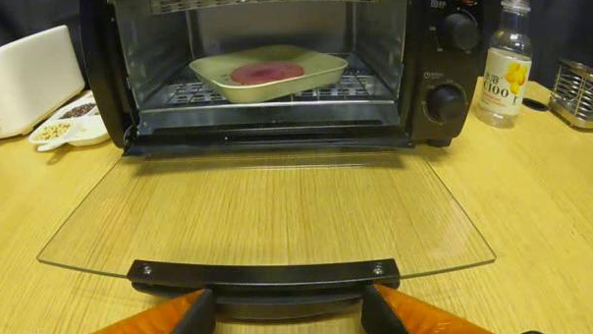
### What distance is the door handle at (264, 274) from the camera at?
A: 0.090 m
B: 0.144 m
B

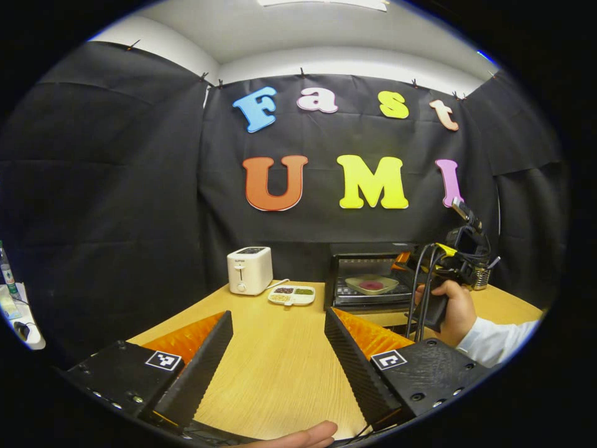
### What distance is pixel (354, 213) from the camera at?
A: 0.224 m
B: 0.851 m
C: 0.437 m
B

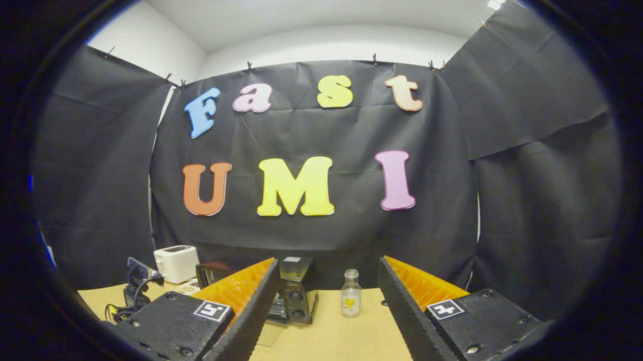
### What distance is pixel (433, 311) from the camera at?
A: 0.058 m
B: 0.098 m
A

